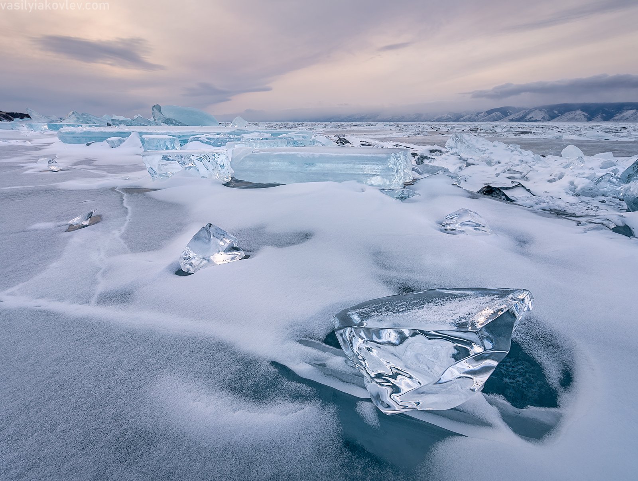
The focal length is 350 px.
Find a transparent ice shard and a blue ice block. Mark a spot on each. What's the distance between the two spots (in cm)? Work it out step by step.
Transparent ice shard: at (429, 343), depth ≈ 91.9 cm
Blue ice block: at (323, 164), depth ≈ 317.2 cm
Gap across the image ≈ 98.4 cm
Depth gap = 317.2 - 91.9 = 225.3 cm
Distance = √(gap across the image² + depth gap²) = √(98.4² + 225.3²) = 245.9 cm
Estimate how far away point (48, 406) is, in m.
0.965
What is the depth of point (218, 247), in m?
1.610
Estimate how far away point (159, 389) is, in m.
1.004
